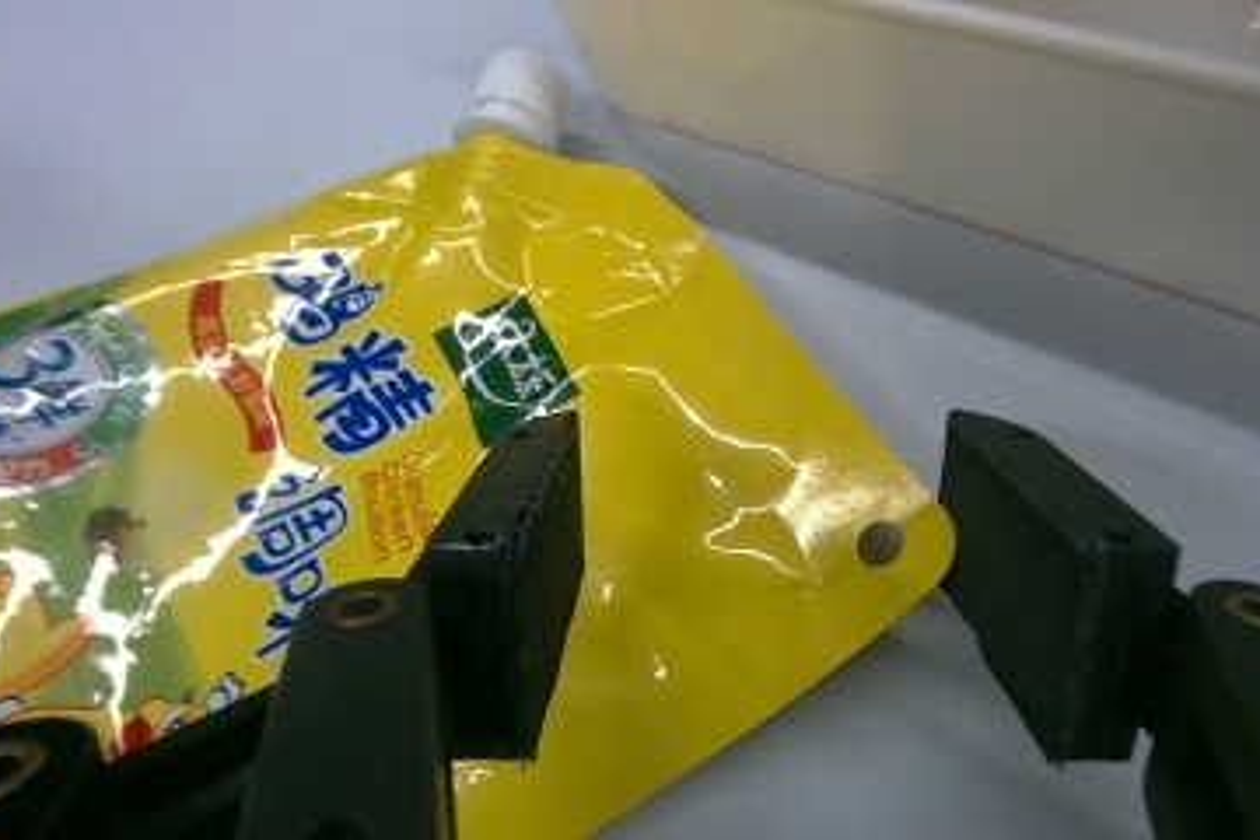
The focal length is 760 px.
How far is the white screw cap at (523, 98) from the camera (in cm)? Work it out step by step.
Real size ≈ 2.0 cm
Edges: (473, 91), (570, 106)
Size in the image = sqrt((570 - 473)^2 + (106 - 91)^2) = 98 px
Depth = focal length * real size / size in the image = 760 * 2.0 / 98 = 15.5 cm
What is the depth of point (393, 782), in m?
0.05
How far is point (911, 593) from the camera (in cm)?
8.7
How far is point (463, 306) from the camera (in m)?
0.15
